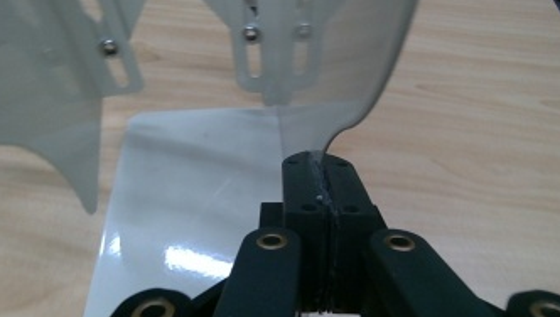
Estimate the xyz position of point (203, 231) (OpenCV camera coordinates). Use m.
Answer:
(-0.035, 0.033, 0.165)

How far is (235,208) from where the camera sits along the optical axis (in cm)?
17.3

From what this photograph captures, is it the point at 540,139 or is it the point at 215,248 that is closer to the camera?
the point at 215,248

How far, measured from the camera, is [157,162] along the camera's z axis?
0.192 m

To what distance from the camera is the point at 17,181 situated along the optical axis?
0.604 feet

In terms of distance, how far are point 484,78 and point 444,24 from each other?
0.067 metres

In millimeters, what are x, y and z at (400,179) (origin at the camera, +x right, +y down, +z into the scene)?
(61, 11, 184)

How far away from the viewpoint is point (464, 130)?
0.208 m

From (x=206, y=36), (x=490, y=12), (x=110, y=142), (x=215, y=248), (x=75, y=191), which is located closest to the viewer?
(x=215, y=248)

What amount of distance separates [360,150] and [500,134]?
0.271 feet

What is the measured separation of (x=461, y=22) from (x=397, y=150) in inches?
6.05

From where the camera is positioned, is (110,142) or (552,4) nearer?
(110,142)

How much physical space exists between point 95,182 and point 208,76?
0.098 meters

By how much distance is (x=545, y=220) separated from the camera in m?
0.169

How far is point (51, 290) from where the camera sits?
0.147 metres

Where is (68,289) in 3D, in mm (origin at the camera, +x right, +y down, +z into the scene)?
(-86, 53, 148)

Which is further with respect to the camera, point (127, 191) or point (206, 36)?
point (206, 36)

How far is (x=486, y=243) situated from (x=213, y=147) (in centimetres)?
14.1

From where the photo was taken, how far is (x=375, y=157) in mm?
194

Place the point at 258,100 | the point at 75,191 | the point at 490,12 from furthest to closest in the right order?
the point at 490,12, the point at 258,100, the point at 75,191

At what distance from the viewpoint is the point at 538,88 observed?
0.233 meters

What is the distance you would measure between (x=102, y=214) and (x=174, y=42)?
0.471 ft

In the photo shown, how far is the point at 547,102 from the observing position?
0.224m
